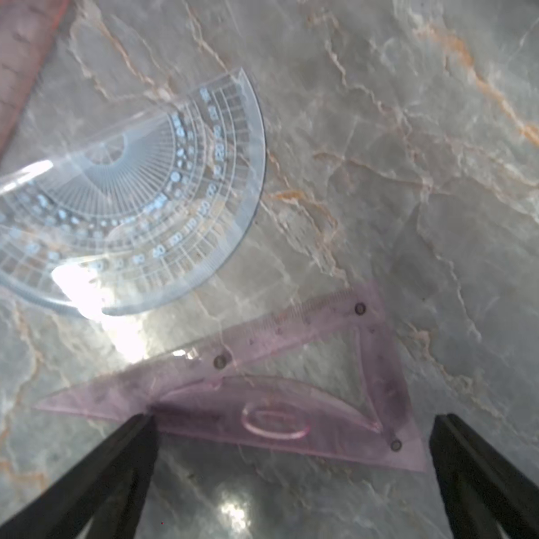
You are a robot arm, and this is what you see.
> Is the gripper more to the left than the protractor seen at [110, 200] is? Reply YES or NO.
NO
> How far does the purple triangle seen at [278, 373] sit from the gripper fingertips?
approx. 18 mm
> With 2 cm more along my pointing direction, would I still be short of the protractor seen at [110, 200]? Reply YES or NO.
YES
